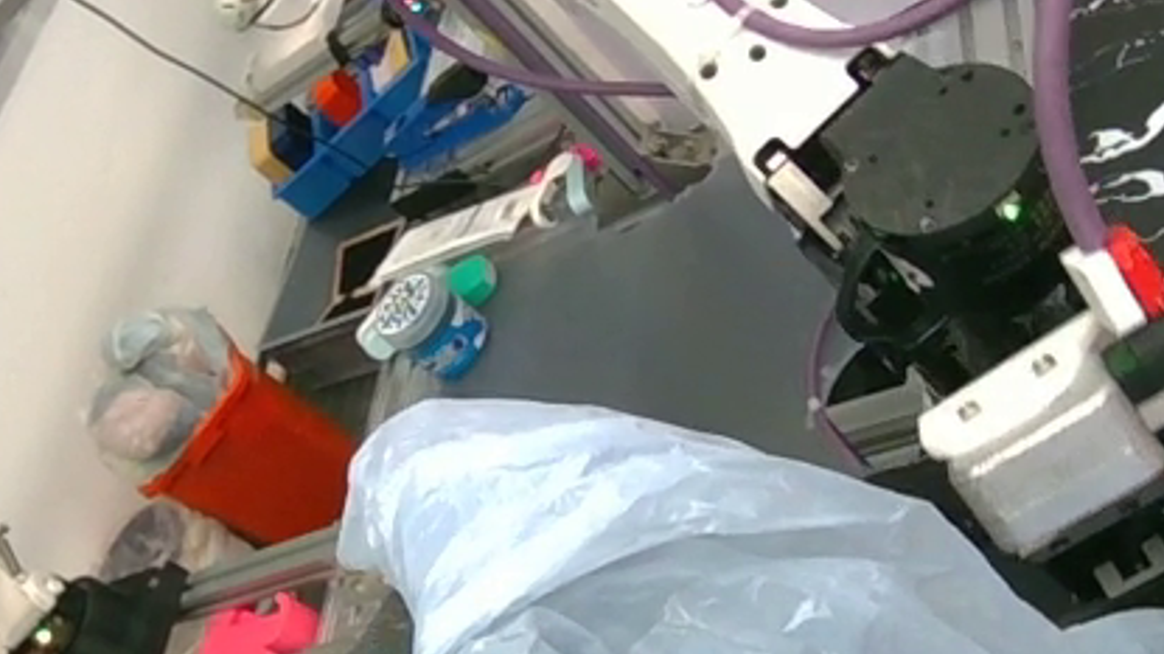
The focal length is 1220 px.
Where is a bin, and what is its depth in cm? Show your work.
Location: (259, 472)
Edge pixels: (224, 524), (308, 404)
Apparent size = sqrt((308 - 224)**2 + (524 - 404)**2) = 146 px
Actual size ~ 27.7 cm
Depth = focal length * actual size / apparent size = 1220 * 27.7 / 146 = 231.5 cm
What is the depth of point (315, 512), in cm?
237.0
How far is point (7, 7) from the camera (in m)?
0.917
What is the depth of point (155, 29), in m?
2.819
